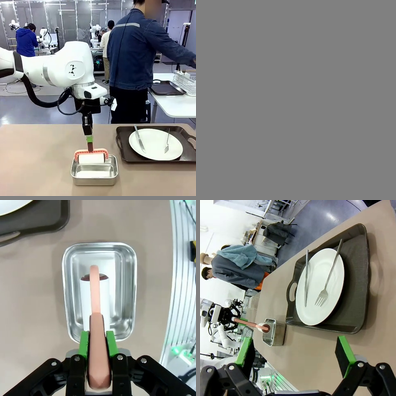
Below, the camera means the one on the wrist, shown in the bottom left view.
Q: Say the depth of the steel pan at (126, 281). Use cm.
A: ~29.5 cm.
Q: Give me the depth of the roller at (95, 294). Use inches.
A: ~6.6 in.
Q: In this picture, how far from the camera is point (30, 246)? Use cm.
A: ~26.9 cm.
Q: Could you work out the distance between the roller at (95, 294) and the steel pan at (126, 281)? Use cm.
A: ~14.3 cm.
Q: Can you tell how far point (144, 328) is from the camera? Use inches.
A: ~13.8 in.
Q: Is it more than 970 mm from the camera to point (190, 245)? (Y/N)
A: N.
